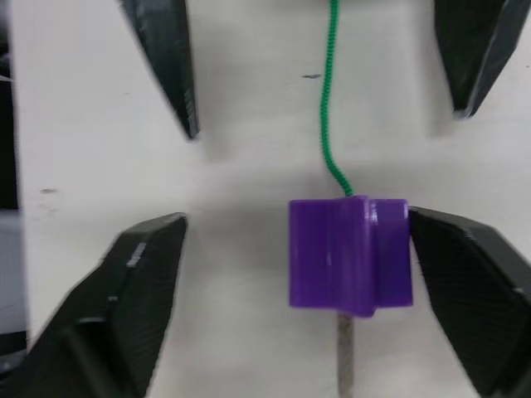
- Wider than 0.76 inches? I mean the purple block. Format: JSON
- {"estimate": true}
